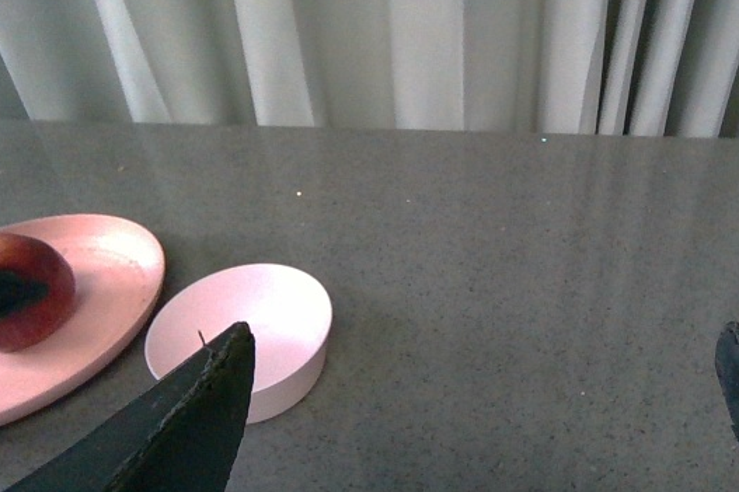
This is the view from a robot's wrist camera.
Q1. How far away is the apple from the hand's fingertips in centimetres?
A1. 42.1 centimeters

